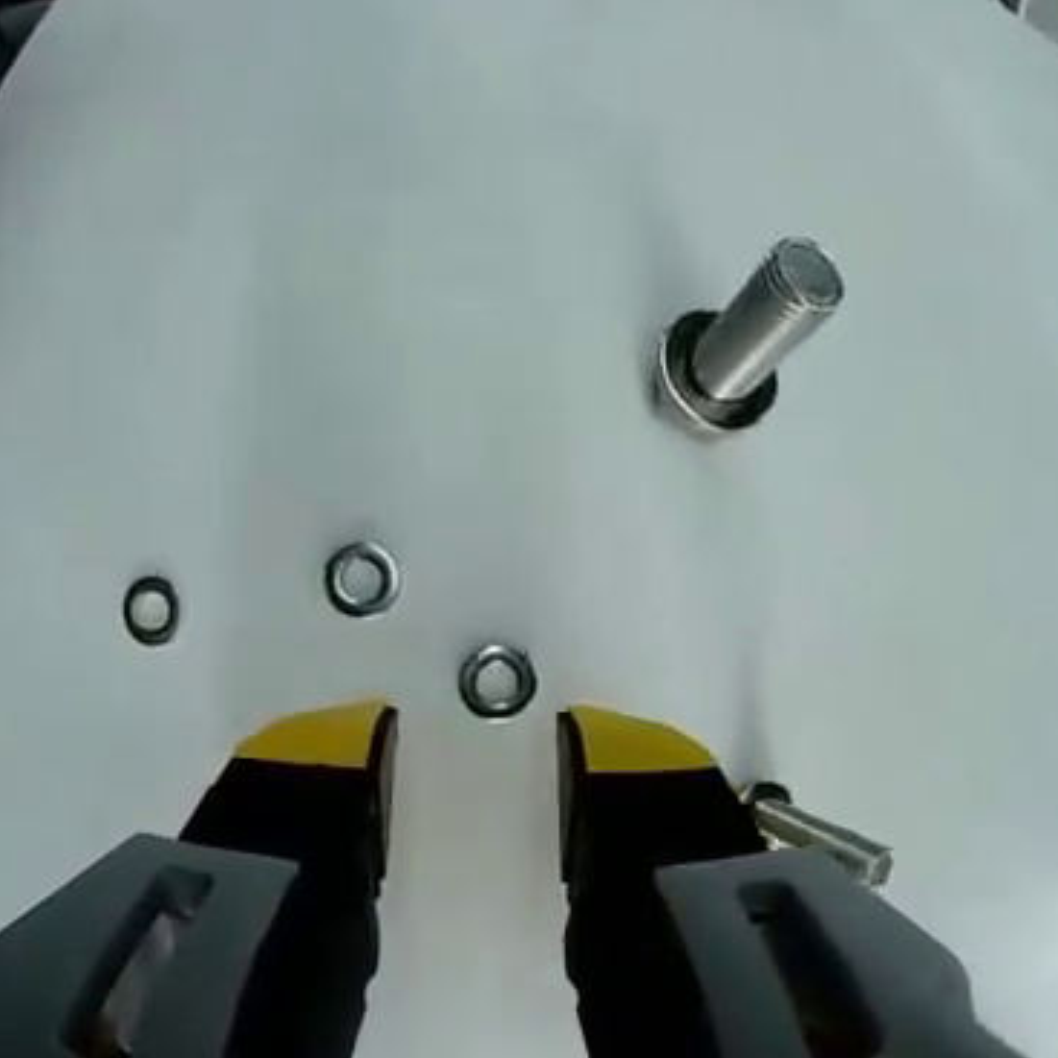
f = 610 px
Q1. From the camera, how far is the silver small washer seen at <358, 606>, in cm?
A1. About 14.8 centimeters.

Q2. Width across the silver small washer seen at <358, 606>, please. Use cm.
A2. About 1.9 centimeters.

